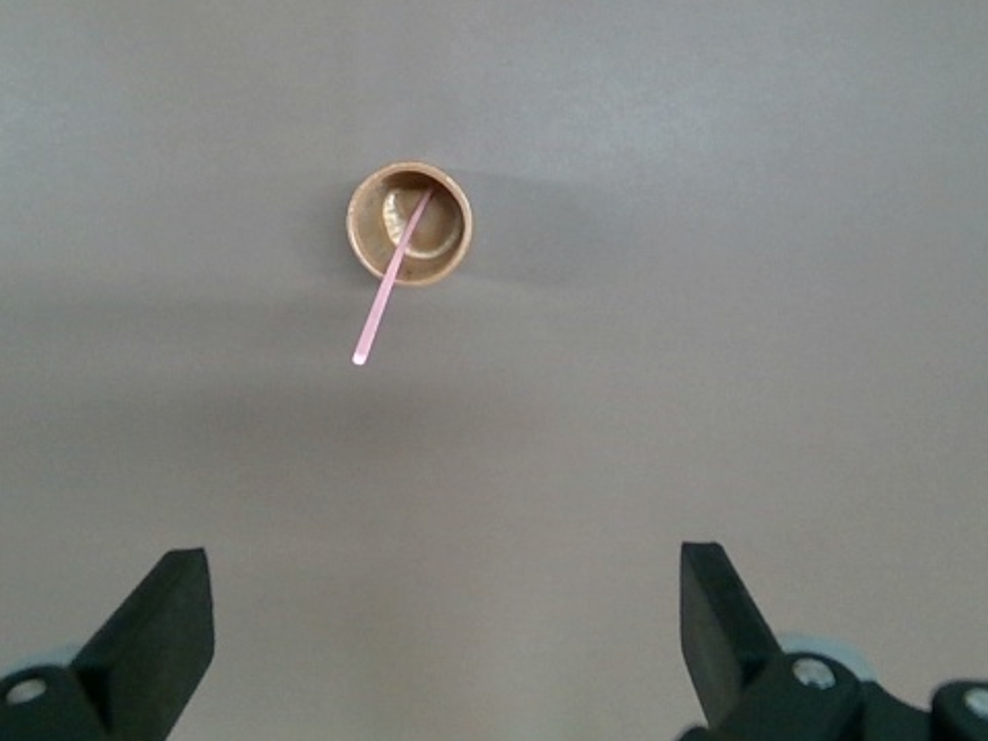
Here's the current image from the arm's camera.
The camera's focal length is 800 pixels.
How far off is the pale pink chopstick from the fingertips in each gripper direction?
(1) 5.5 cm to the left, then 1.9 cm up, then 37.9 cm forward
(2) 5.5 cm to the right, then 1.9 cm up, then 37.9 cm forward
(1)
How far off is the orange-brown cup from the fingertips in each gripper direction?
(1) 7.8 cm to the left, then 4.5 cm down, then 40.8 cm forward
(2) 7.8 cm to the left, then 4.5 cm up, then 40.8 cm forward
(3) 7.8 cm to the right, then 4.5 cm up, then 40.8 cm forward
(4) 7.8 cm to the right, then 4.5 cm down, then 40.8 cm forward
(2)
